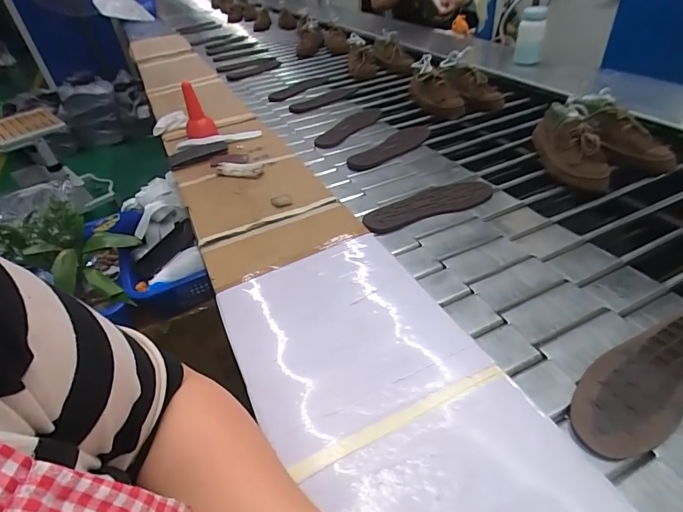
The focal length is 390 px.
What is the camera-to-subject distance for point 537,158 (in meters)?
0.870

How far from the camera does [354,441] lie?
1.218 feet

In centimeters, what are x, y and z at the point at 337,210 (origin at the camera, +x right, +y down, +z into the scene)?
(-0.6, -7.8, 68.4)

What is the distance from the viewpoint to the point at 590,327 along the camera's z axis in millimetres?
499

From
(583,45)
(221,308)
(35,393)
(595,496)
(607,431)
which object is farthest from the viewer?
(583,45)

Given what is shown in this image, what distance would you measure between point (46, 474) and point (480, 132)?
3.203ft

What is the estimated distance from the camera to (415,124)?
1.058 meters

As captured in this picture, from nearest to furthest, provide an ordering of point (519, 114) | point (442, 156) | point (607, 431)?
1. point (607, 431)
2. point (442, 156)
3. point (519, 114)

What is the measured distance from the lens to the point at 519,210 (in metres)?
0.713

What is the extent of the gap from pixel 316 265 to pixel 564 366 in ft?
1.083

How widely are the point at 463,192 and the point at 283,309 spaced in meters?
0.436

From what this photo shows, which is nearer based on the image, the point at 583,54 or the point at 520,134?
the point at 520,134

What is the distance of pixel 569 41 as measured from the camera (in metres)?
1.213

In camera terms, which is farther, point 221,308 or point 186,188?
point 186,188

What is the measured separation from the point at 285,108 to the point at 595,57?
3.194ft

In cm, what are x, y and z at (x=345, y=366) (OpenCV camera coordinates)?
(0.5, 12.3, 43.7)

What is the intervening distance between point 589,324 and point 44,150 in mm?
2244

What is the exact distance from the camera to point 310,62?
5.775ft

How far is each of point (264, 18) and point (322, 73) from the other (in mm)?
1141

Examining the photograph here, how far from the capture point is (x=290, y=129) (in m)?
1.102

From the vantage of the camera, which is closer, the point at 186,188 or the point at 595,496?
the point at 595,496

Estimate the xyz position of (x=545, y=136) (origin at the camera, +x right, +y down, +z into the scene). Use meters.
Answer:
(0.438, -0.257, 0.847)

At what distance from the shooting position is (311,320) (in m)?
0.493
